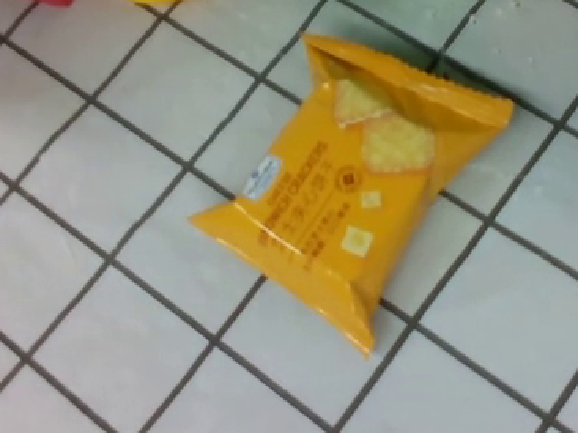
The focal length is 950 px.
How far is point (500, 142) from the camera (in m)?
0.300
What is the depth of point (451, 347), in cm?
27.7
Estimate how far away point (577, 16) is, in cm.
31.3
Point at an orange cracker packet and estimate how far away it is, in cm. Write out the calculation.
Pixel: (325, 218)
Edges: (281, 284), (412, 66)
Apparent size = √((412 - 281)² + (284 - 66)²) = 254 px
Real size ≈ 7.7 cm
Depth = focal length · real size / apparent size = 950 · 7.7 / 254 = 28.8 cm
